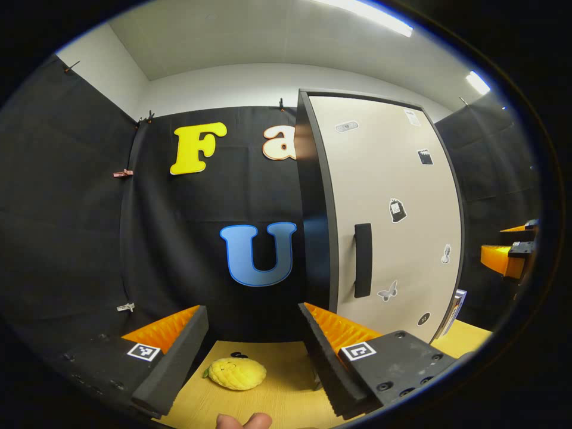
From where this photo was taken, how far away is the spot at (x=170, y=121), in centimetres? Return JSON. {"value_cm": 79.2}
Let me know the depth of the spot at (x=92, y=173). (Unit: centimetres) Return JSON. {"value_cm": 45.3}
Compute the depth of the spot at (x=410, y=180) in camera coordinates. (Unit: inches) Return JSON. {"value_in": 14.0}
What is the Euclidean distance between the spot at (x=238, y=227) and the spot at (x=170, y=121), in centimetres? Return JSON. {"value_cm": 78.1}
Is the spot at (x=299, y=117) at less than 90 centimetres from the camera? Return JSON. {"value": true}
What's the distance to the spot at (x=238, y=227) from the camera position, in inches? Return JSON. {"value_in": 31.4}
